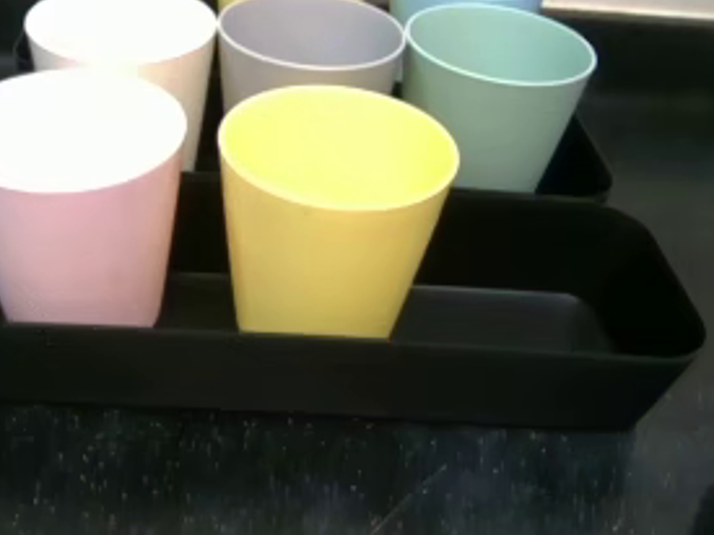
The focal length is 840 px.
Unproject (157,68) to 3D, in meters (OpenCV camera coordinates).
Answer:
(-0.074, -0.074, 0.304)

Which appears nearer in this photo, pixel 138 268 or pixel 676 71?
pixel 138 268

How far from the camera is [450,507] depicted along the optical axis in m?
0.274

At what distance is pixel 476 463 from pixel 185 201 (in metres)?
0.144

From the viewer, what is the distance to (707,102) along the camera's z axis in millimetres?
519

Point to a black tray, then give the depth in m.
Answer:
[289,372], 0.271 m

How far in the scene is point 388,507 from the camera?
27.0 centimetres

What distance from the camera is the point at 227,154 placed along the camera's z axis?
0.825 ft

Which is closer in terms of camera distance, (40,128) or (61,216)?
(61,216)

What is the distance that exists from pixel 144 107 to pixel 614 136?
29.2 centimetres

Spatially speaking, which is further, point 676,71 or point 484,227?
point 676,71

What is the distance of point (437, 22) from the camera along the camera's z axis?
0.371 meters

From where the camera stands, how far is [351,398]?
283mm

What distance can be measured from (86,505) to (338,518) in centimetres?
7.8

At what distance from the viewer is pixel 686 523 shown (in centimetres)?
28.4

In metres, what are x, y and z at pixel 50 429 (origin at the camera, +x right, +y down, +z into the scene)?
(-0.103, 0.055, 0.272)

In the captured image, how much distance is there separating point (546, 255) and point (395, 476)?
0.382 feet

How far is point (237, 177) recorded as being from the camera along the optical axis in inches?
9.78
